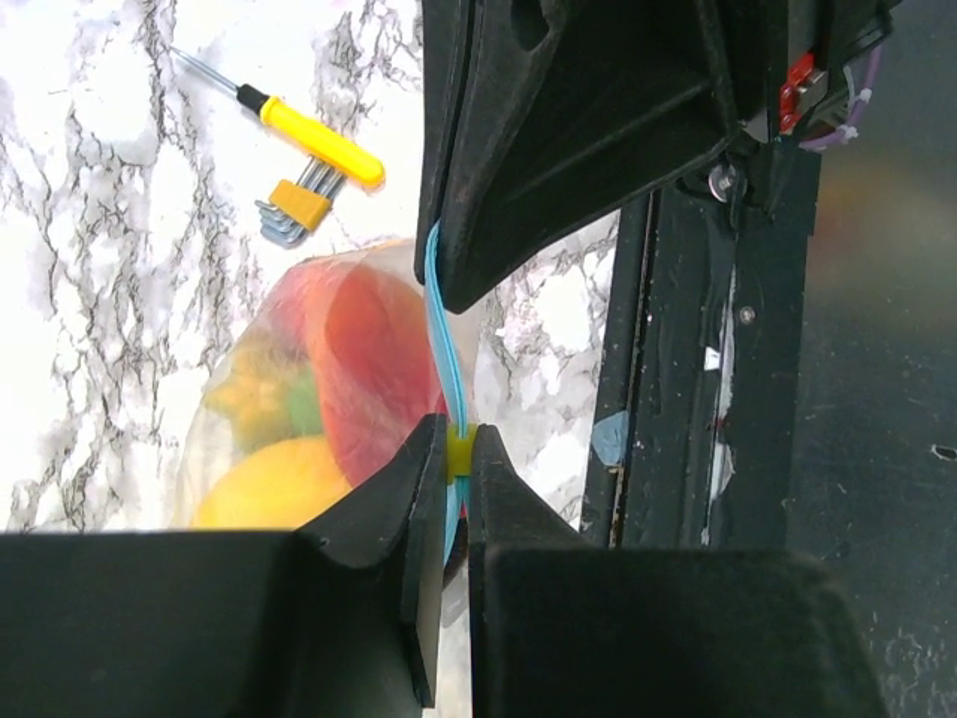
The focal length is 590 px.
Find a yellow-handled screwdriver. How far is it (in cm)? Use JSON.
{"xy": [326, 145], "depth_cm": 36.2}
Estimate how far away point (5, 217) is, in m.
0.339
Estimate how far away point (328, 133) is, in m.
0.362
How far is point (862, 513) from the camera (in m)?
0.431
